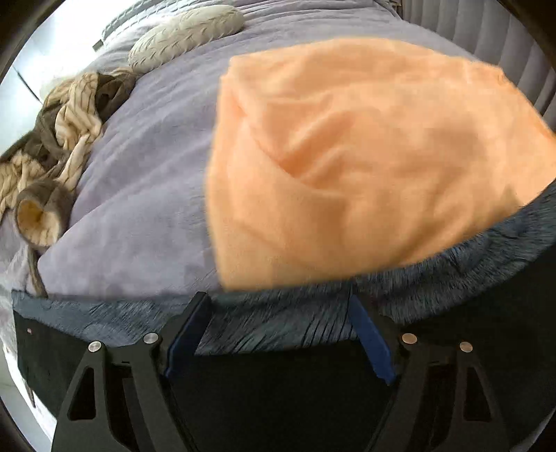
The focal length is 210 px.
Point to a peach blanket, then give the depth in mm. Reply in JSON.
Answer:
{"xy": [365, 156], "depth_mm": 132}

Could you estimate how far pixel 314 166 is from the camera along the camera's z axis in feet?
0.44

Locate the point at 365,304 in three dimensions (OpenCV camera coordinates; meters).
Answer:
(0.043, 0.035, 0.097)

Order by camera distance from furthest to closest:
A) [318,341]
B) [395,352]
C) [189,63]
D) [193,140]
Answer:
[189,63], [193,140], [318,341], [395,352]

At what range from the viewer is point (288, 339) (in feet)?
0.38

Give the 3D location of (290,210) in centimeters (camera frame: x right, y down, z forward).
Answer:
(0.6, -1.4, 12.1)

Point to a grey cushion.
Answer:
(184, 31)

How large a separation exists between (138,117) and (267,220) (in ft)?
1.03

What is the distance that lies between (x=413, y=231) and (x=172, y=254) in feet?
0.54

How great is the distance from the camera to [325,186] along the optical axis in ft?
0.43

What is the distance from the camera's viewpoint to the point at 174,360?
68 millimetres

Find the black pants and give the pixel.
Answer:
(278, 400)

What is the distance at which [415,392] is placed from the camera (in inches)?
1.65

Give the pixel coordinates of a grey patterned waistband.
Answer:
[264,323]

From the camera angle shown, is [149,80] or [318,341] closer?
[318,341]

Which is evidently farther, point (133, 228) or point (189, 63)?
point (189, 63)

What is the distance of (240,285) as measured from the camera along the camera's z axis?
4.92 inches

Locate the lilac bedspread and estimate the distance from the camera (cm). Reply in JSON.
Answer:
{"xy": [145, 194], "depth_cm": 16.2}

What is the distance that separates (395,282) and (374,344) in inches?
1.94

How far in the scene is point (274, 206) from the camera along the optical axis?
12.3 cm

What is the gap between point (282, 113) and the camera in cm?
14.0

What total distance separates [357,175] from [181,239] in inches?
5.10
